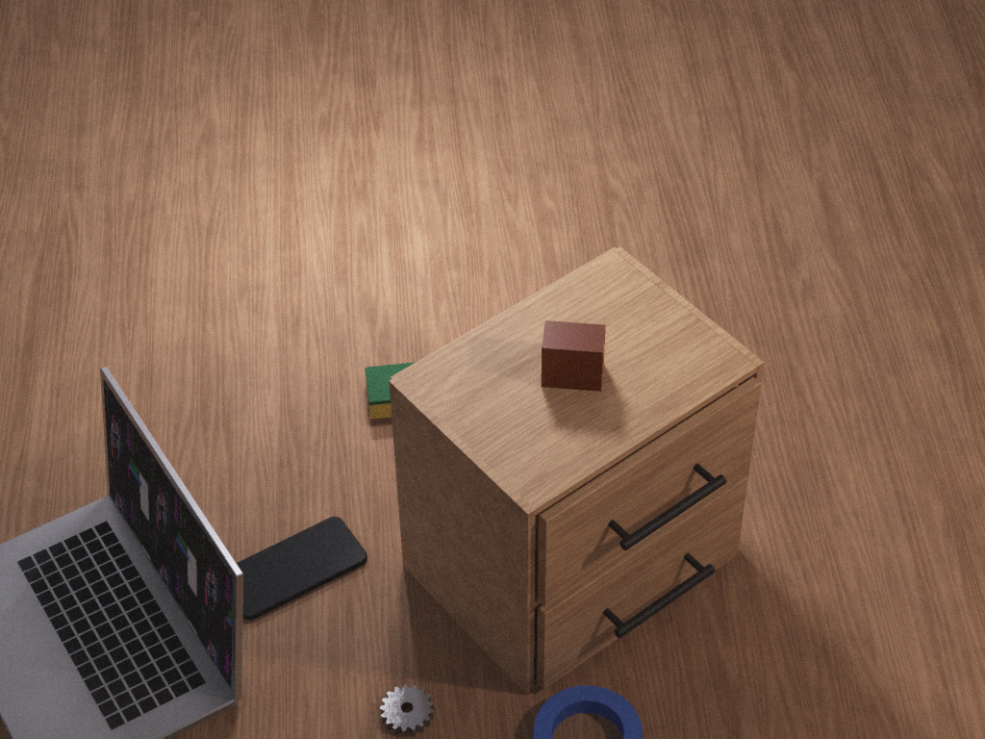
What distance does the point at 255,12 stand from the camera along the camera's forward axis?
285.4cm

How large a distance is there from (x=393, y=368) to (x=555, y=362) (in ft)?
1.55

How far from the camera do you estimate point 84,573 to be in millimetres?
2112

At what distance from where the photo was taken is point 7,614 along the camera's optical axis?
6.813ft

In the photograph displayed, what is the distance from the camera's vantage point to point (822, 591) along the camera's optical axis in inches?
82.68

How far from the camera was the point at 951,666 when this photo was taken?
2.03 metres

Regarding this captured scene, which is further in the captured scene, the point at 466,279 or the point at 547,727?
the point at 466,279

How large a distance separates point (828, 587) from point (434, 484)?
48.9 centimetres

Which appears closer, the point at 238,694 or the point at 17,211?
the point at 238,694

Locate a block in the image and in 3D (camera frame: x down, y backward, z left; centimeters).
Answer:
[572,355], at (-1.4, -185.4, -8.0)

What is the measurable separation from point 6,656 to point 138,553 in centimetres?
18.9

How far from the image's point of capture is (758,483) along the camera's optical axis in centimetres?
220.8

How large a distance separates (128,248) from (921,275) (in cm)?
105.7

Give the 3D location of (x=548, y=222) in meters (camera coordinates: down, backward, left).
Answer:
(-0.199, -2.522, -0.076)

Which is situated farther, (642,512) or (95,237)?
(95,237)

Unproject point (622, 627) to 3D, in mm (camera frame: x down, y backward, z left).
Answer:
(273, -1965, -138)

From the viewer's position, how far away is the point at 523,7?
9.364 feet

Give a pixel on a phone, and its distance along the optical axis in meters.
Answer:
(298, 566), 2.122 meters

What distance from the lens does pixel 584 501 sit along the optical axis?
181.3 cm
